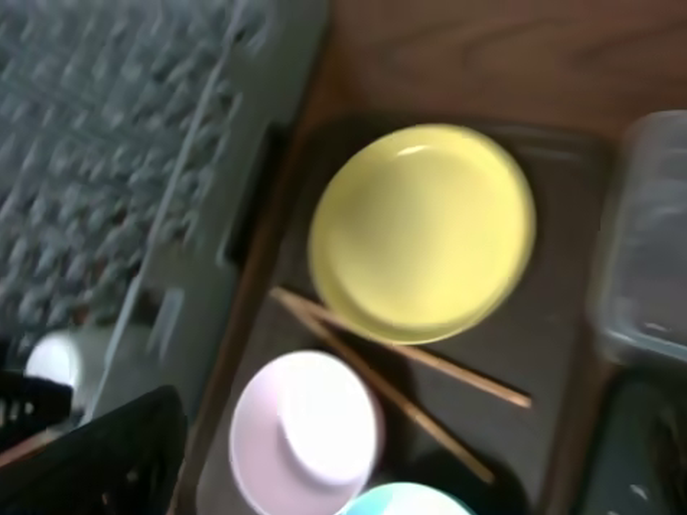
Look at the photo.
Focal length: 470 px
**Question:** how far do I still have to push forward to be even with the brown tray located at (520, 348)
In centimetres, please.
**Answer:** 21.8 cm along the approach axis.

**Question:** left shift needed to align gripper with the brown tray? True or false?
**Answer:** False.

